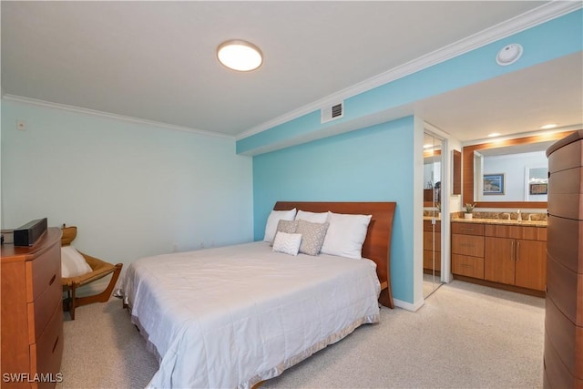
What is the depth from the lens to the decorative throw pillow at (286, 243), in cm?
281.5
